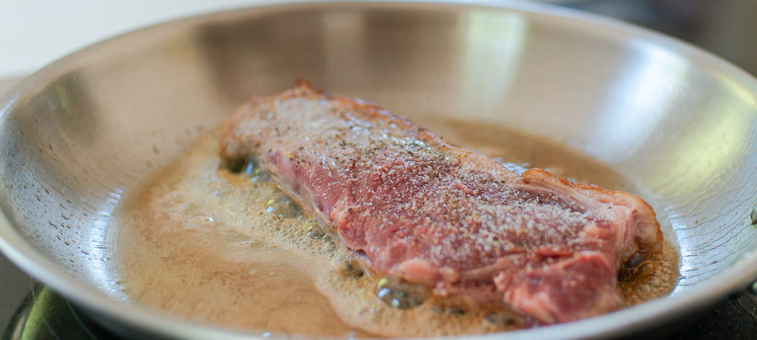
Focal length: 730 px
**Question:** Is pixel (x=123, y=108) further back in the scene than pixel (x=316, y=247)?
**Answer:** yes

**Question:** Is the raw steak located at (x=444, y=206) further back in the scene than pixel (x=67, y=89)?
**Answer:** no

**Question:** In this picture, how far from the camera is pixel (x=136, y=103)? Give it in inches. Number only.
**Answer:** 15.7

